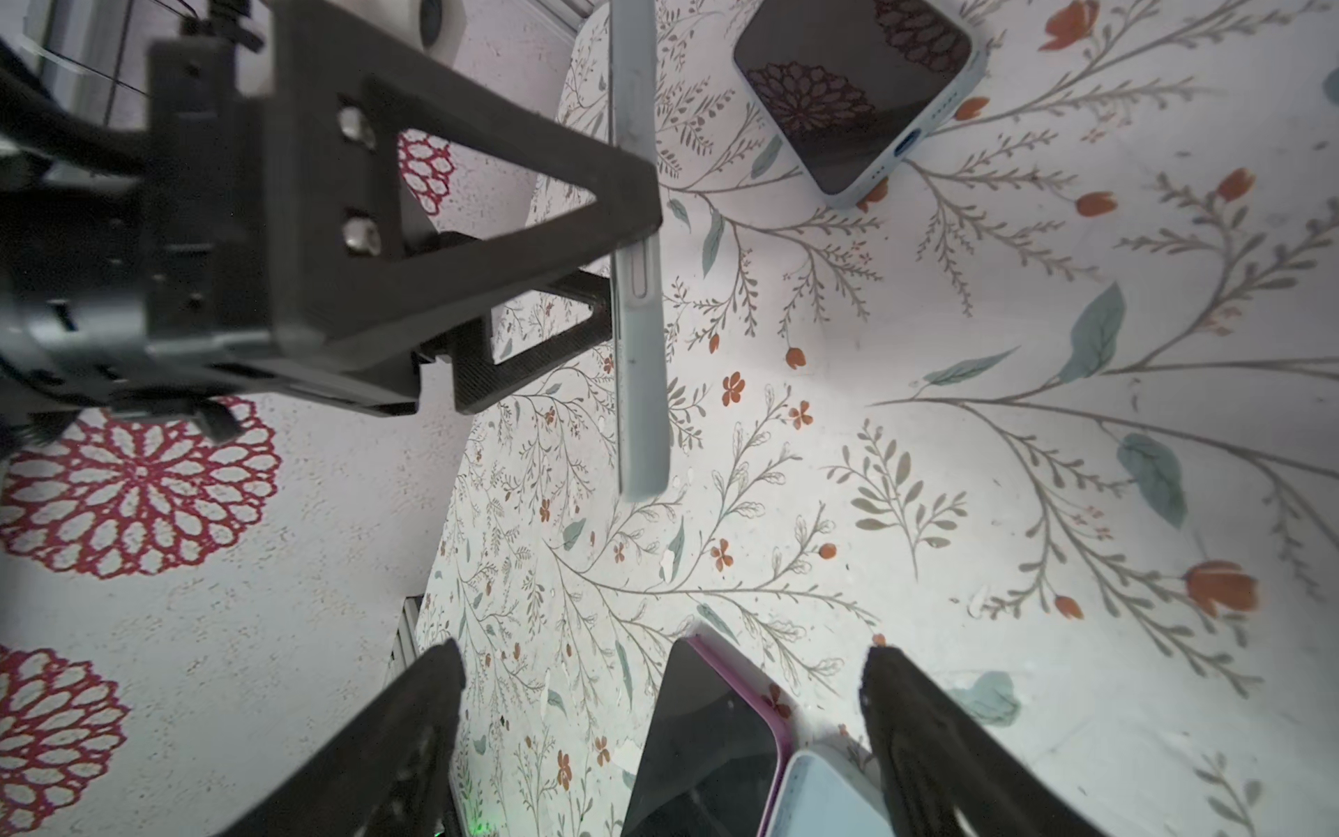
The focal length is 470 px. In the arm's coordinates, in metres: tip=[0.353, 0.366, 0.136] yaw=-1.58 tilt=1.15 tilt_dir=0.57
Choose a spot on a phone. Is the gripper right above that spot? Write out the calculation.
Phone: pixel (718, 739)
Going straight down, the gripper lands at: (913, 649)
Offset right in the picture ≈ -0.086 m
Offset up in the picture ≈ -0.036 m
Picture right, in the arm's axes = (cos(yaw), sin(yaw)) = (cos(-1.58), sin(-1.58)) = (-0.009, -1.000)
Picture up, in the arm's axes = (-sin(yaw), cos(yaw)) = (1.000, -0.009)
Move = offset right × picture right + offset up × picture up = -0.086 × (-0.009, -1.000) + (-0.036) × (1.000, -0.009) = (-0.035, 0.086) m
Target = tip + move = (0.353, 0.366) + (-0.035, 0.086) = (0.318, 0.452) m
Distance to move = √((-0.035)² + 0.086²) = 0.093 m
Lined up (within 0.02 m)? 0.093 ≥ 0.02, so no
